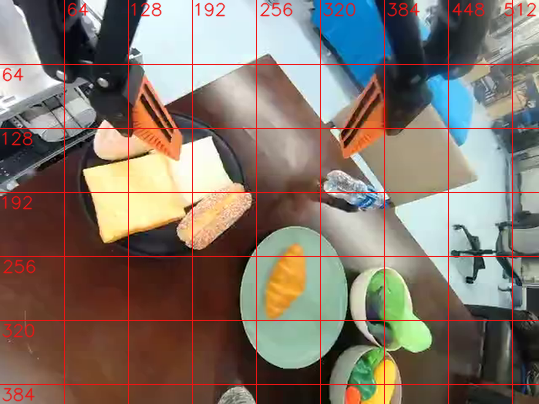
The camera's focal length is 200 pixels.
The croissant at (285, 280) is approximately 2.7in in width.
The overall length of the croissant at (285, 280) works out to 5.4in.
